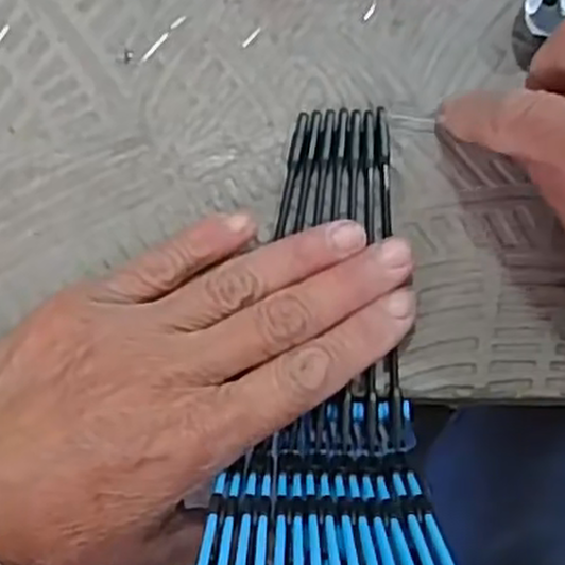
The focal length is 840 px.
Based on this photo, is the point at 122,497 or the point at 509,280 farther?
the point at 509,280

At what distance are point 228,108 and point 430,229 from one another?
8.1cm

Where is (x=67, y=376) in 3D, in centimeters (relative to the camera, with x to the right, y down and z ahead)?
(-6.4, 2.8, 24.7)

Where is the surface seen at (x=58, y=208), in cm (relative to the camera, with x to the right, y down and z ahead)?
(-7.6, -2.5, 28.5)

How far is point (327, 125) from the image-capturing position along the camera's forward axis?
0.953 feet

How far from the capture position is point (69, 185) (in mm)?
287

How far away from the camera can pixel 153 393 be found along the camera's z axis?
24.6 centimetres

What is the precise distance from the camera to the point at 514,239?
28.7 cm

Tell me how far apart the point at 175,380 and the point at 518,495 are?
0.282m

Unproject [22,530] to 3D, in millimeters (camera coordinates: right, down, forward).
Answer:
(-74, 70, 233)

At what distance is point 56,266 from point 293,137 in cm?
9.1

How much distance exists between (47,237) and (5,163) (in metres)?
0.030

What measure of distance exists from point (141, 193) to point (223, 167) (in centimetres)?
2.9

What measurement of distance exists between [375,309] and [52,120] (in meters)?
0.129

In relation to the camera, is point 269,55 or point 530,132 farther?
point 269,55

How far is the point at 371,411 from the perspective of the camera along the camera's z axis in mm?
272

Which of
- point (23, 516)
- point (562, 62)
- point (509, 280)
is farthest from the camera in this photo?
point (509, 280)

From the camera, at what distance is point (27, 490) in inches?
9.10

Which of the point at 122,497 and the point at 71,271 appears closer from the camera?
the point at 122,497

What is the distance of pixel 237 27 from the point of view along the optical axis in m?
0.301

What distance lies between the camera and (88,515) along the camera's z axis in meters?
0.239

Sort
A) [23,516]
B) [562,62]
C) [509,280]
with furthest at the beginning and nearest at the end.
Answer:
[509,280] > [562,62] > [23,516]

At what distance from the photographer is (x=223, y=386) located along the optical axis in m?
0.255
